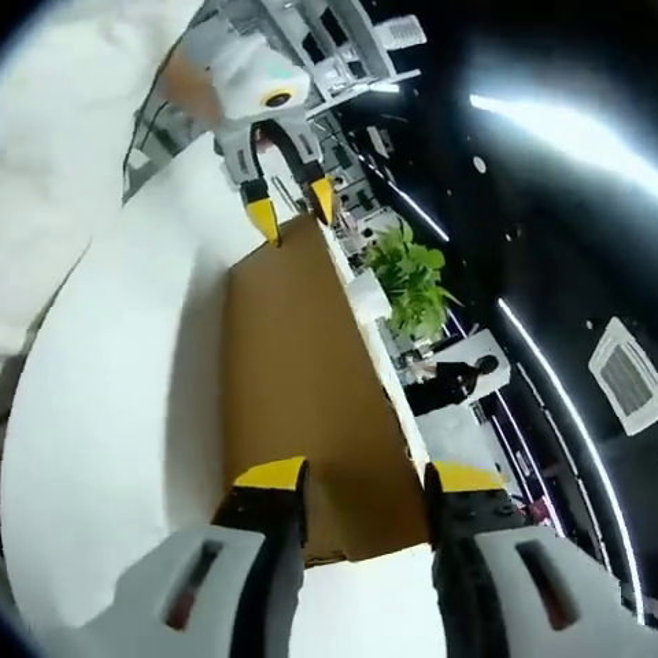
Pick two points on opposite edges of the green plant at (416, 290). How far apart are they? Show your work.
True size ≈ 36.8 cm
Edges: (392, 229), (436, 338)
Apparent size = sqrt((436 - 392)^2 + (338 - 229)^2) = 118 px
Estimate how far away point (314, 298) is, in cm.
20.4
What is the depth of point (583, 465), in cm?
323.4
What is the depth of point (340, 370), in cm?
16.3
